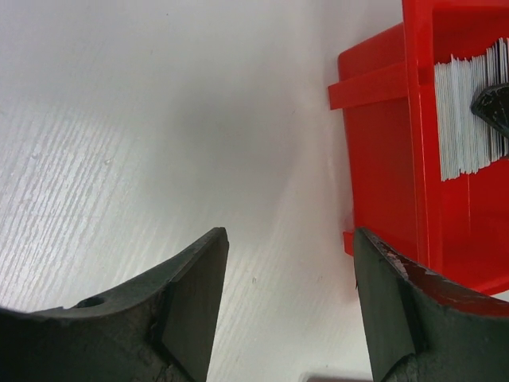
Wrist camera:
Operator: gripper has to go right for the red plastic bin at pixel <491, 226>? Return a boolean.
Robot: True
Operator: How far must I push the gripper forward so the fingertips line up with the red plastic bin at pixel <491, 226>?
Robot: 0.054 m.
